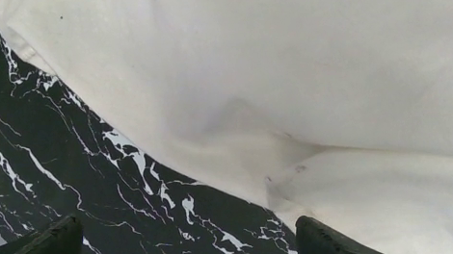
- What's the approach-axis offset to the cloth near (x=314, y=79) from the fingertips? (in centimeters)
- 5.9cm in the pointing direction.
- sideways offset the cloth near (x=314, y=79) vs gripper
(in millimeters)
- Roughly 56mm to the right.
